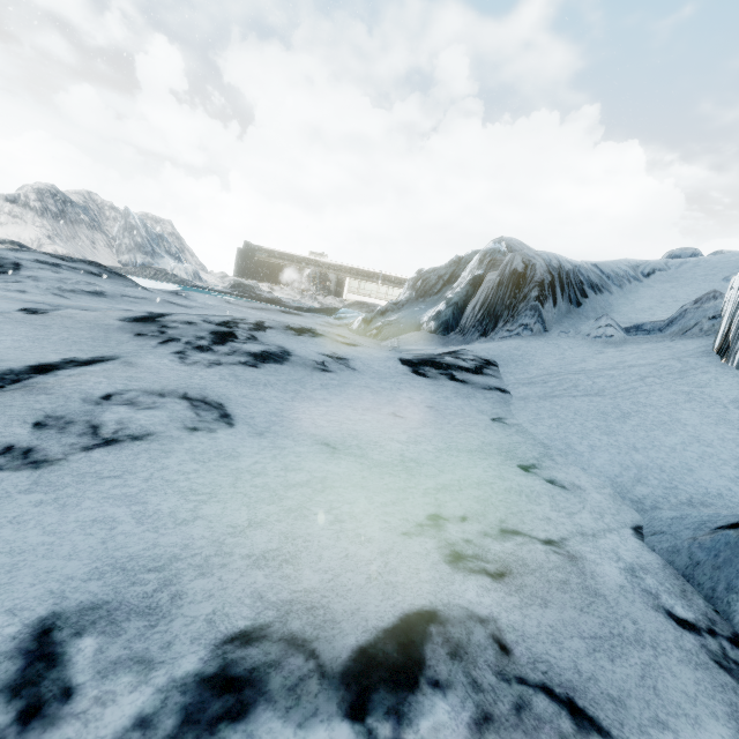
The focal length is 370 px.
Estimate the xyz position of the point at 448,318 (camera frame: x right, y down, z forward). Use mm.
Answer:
(2422, -1573, 11312)

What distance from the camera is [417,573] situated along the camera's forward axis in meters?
1.39

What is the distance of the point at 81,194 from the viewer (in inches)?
1283

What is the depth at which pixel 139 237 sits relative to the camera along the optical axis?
32.5 metres

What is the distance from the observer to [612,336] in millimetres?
7281

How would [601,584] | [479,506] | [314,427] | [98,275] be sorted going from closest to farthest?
[601,584] → [479,506] → [314,427] → [98,275]

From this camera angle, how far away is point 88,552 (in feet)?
4.16

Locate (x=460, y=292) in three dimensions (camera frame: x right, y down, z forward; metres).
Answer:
(2.83, -2.40, 11.55)

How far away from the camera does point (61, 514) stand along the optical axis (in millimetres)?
1418

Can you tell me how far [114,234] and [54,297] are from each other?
106 feet

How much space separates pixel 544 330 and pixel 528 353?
5.57 feet

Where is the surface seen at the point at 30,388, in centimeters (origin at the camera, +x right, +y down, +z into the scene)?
(-217, 12, 237)

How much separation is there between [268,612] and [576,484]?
89.8 inches

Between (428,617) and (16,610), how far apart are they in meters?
1.18

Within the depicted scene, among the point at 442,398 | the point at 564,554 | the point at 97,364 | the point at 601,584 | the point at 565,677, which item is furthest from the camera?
the point at 442,398

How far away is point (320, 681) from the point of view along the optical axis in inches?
36.2

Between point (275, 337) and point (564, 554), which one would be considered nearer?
point (564, 554)

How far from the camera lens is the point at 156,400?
8.42 feet

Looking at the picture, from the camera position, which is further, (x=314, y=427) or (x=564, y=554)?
(x=314, y=427)

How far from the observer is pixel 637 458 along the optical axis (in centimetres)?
297

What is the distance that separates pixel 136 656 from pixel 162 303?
35.0ft

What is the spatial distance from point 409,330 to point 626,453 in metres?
9.53

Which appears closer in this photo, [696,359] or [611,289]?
[696,359]
